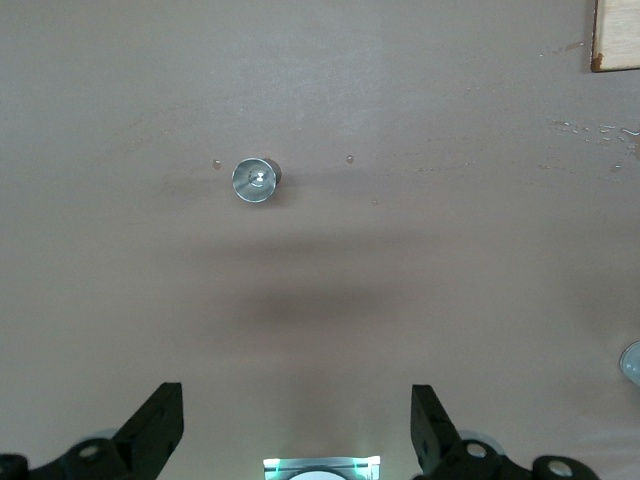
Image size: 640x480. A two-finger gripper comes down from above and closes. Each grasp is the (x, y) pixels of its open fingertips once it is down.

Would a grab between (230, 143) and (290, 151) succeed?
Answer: No

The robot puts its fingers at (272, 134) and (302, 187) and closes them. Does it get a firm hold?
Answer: No

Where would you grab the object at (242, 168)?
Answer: [[242, 152], [273, 203]]

